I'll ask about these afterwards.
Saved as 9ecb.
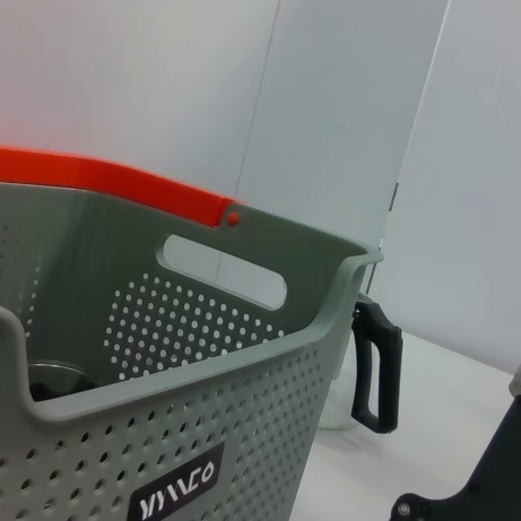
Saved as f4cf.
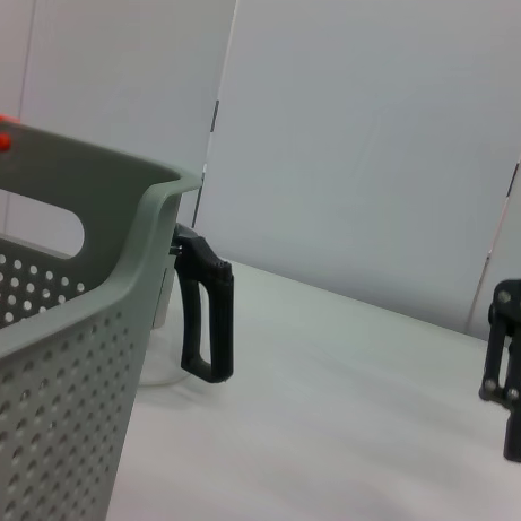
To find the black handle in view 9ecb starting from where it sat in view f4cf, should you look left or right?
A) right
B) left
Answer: A
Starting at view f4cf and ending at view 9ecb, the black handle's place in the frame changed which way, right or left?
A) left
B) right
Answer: B
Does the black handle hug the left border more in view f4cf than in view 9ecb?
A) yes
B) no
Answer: A
